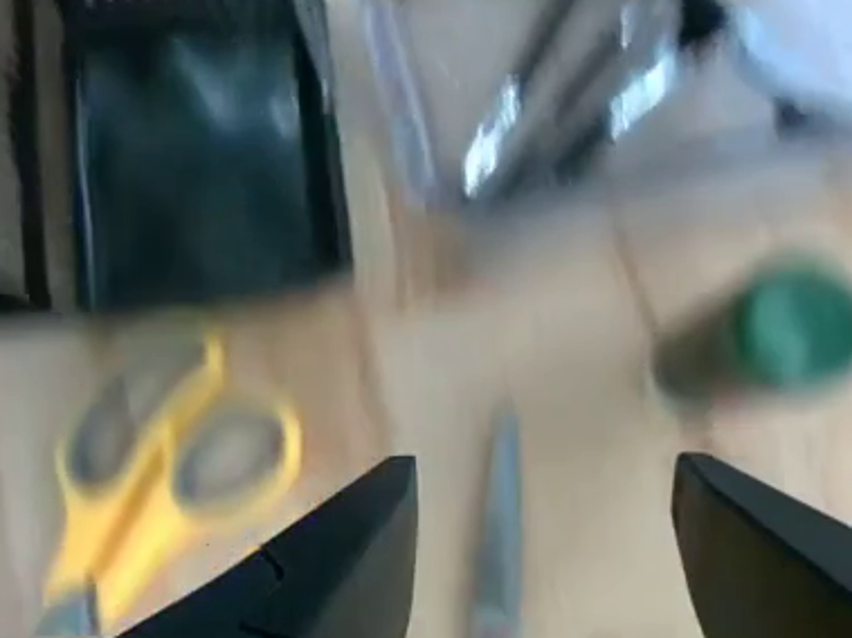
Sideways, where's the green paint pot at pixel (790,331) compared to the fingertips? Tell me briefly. Just about 0.059 metres right.
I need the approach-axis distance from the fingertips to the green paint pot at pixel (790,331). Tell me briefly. Roughly 0.067 metres.
